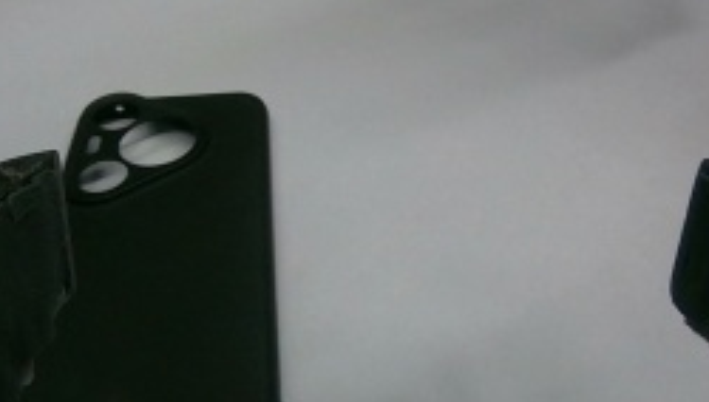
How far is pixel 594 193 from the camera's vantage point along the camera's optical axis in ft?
0.77

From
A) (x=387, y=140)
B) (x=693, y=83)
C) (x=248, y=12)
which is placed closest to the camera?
(x=387, y=140)

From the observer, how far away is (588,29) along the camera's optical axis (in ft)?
1.05

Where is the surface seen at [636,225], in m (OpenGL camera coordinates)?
(0.099, -0.008, -0.225)

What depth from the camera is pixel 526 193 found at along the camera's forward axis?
234 mm

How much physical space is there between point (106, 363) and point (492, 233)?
0.13 m

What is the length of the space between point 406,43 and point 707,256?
235 millimetres

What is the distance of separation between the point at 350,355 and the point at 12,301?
0.407 feet

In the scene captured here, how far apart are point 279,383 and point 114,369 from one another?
45mm

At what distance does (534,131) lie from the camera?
0.26 meters

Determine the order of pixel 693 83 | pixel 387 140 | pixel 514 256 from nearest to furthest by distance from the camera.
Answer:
pixel 514 256 < pixel 387 140 < pixel 693 83

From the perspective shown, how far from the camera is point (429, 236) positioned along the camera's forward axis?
8.60 inches

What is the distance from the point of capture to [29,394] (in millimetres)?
161

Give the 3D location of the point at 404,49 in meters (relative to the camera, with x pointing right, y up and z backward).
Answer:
(0.024, 0.075, -0.301)

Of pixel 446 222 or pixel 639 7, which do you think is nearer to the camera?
pixel 446 222

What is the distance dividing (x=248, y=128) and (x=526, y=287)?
0.386ft

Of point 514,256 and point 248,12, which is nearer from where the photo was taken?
point 514,256

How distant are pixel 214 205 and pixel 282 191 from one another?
30mm

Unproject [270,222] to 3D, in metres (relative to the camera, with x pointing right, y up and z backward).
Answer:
(-0.029, -0.007, -0.211)

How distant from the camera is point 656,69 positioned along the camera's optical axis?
294 millimetres

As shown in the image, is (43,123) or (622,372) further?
(43,123)

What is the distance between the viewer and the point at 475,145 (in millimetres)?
253

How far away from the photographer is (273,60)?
11.48 inches
